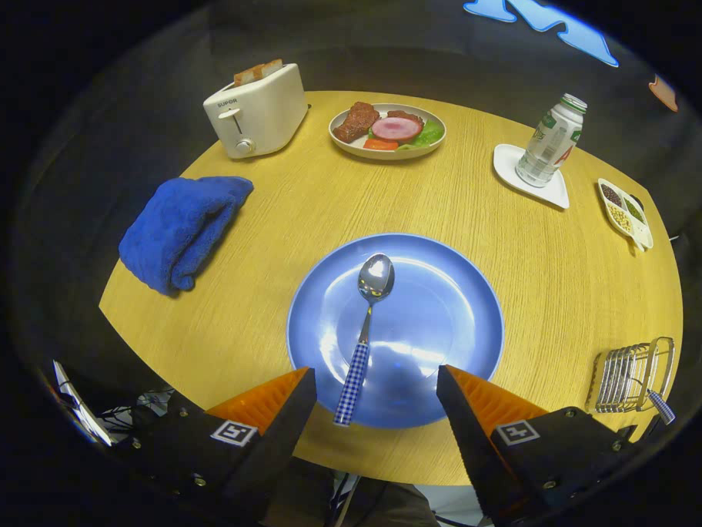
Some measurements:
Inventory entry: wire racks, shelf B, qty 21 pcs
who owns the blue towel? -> I can't tell who owns the towel from a photo.
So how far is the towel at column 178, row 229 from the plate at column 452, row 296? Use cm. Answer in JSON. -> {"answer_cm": 33}
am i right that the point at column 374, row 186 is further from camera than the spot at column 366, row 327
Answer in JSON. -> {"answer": true}
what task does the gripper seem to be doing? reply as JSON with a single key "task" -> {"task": "picking up or placing a spoon on the blue plate"}
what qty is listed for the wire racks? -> 21 pcs
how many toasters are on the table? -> There is one toaster on the table.
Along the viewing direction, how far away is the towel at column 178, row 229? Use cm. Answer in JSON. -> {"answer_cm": 26}
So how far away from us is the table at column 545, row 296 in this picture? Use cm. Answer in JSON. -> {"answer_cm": 23}
